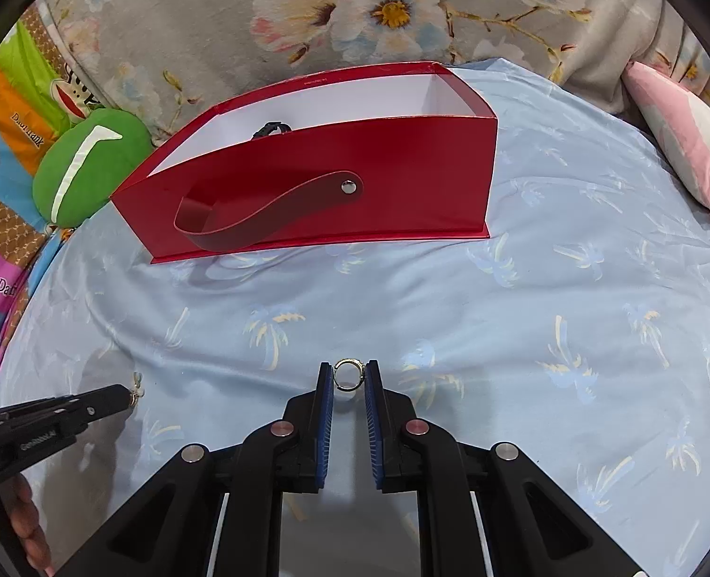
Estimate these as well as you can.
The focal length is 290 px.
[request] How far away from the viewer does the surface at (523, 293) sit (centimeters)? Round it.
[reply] ~16 cm.
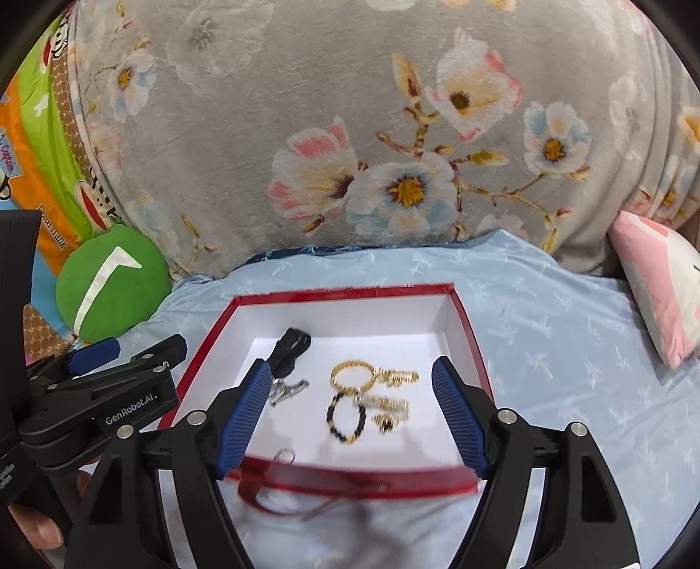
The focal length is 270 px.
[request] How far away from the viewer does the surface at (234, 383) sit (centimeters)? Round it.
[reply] ~36 cm.
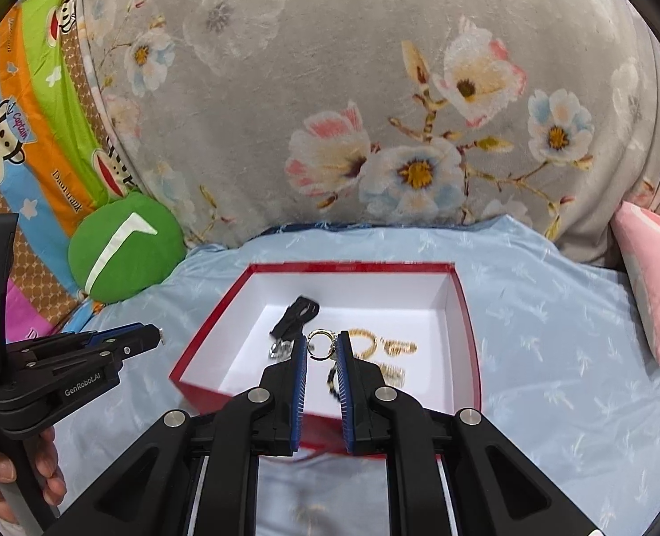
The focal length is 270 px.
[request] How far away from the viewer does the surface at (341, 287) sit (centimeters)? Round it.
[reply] ~43 cm.
